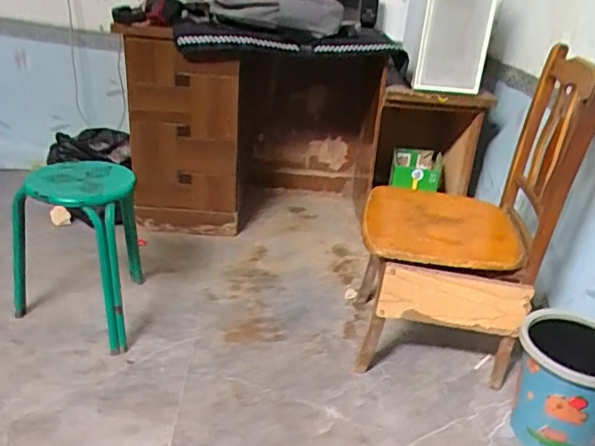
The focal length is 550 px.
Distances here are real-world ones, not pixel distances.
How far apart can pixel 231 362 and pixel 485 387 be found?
0.67 metres

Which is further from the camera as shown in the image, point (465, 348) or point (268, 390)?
point (465, 348)

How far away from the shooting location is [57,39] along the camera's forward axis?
5.865ft

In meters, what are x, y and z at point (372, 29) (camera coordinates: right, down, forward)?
(0.277, -0.716, 2.036)

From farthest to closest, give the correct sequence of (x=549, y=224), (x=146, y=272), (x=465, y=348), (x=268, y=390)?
1. (x=146, y=272)
2. (x=465, y=348)
3. (x=268, y=390)
4. (x=549, y=224)

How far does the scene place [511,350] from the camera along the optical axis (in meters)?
1.39

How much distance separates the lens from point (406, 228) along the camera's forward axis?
1.45 m

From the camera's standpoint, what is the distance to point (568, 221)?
4.964 ft

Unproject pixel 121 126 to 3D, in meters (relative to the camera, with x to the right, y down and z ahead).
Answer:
(-0.676, -0.374, 2.151)

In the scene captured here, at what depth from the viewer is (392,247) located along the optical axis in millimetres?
1331

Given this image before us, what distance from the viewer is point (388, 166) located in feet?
7.35

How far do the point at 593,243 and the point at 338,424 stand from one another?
80.5 centimetres

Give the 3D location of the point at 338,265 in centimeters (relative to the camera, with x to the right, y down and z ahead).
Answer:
(14.5, 15.0, 194.2)

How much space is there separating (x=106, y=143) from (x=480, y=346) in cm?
142.4

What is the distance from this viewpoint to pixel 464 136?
212.3 cm

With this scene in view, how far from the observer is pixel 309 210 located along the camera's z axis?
233.2 cm

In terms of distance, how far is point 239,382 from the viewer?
4.599 ft

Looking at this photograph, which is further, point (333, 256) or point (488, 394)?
point (333, 256)

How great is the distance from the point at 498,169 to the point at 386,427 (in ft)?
4.11

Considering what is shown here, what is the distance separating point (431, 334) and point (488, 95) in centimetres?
92.3

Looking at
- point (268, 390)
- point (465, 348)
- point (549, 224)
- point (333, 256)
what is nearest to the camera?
point (549, 224)

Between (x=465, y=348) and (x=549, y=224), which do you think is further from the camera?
(x=465, y=348)

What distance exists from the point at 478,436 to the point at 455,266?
1.349ft
